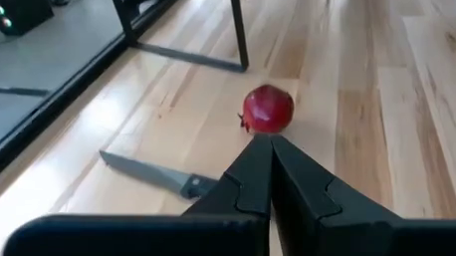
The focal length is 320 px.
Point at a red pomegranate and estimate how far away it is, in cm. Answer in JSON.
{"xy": [269, 103], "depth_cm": 29.3}
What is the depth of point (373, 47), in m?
0.423
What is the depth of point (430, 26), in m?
0.447
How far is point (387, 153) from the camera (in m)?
0.278
